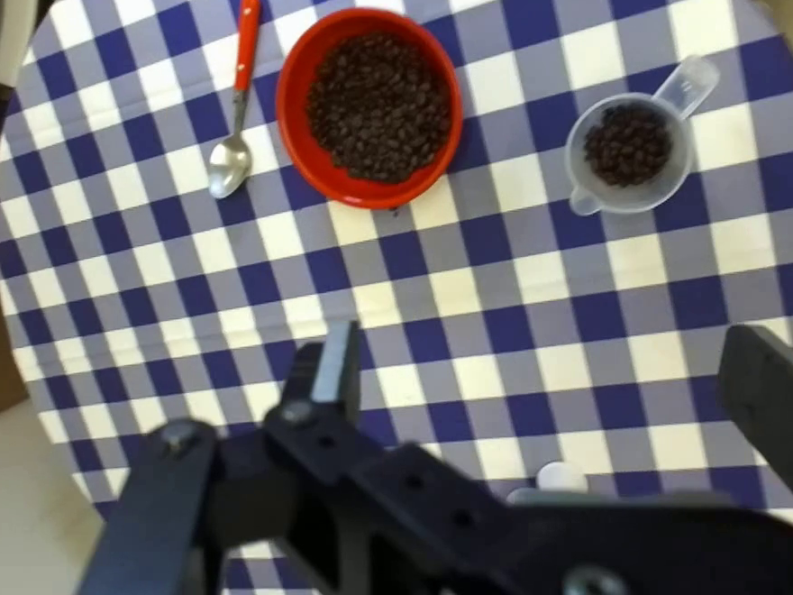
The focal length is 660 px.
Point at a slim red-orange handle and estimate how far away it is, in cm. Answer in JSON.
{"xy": [250, 3], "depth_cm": 59.7}
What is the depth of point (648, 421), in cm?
58.9
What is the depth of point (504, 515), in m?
0.085
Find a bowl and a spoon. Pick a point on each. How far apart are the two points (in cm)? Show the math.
Bowl: at (346, 23), depth ≈ 53.2 cm
Spoon: at (230, 159), depth ≈ 64.9 cm
Gap across the image ≈ 15.4 cm
Depth gap = 64.9 − 53.2 = 11.7 cm
Distance = √(gap across the image² + depth gap²) = √(15.4² + 11.7²) = 19.3 cm
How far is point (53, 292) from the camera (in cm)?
77.9
